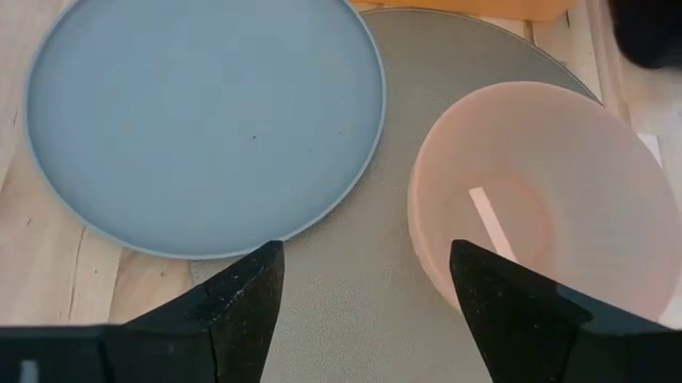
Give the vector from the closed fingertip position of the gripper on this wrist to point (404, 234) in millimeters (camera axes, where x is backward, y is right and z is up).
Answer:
(-153, 40, -13)

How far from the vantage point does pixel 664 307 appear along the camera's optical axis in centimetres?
19.7

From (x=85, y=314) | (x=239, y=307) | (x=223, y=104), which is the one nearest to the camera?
(x=239, y=307)

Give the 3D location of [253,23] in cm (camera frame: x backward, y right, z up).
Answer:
(-29.3, -7.2, 14.5)

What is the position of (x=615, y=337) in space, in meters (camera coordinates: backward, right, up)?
(-0.051, 0.042, -0.022)

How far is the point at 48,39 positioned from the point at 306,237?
0.25 meters

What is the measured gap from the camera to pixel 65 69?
0.865ft

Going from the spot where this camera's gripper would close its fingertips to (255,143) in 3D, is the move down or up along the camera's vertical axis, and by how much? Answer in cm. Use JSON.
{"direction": "up", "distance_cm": 5.7}

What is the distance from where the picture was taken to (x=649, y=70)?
333mm

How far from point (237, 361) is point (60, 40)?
1.043 ft

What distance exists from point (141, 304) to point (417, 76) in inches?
11.01

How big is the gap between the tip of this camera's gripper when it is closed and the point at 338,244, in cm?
14.7

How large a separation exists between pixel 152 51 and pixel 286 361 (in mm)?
260

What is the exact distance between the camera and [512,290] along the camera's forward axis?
2.93 inches

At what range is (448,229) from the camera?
26.2 centimetres

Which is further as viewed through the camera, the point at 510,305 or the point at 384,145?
the point at 384,145

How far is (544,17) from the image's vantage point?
33.1 centimetres

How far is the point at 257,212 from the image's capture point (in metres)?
0.25

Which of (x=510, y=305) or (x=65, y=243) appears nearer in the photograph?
(x=510, y=305)

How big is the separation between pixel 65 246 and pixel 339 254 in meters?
0.19

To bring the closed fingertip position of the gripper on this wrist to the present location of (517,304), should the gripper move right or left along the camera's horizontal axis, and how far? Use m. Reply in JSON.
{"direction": "right", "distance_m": 0.028}

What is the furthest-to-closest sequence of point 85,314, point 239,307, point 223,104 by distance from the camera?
point 223,104
point 85,314
point 239,307

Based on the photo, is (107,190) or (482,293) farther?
(107,190)

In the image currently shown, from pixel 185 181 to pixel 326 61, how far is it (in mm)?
149

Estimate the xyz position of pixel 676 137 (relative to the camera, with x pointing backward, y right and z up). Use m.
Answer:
(-0.316, 0.314, 0.052)

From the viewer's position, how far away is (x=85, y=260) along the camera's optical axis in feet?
0.78

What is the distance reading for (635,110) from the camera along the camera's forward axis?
320 mm
